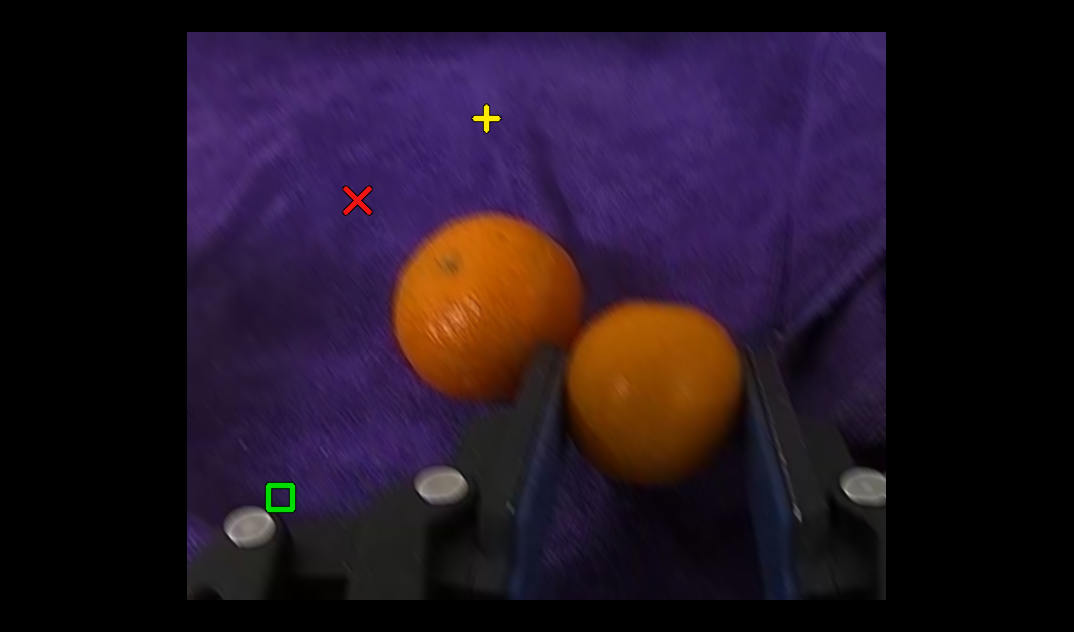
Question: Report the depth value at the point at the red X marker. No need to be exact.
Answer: around 192 mm

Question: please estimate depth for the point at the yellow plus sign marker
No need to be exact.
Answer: around 199 mm

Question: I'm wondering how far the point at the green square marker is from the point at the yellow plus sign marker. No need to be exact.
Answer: around 130 mm

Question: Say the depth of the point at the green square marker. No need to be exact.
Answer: around 142 mm

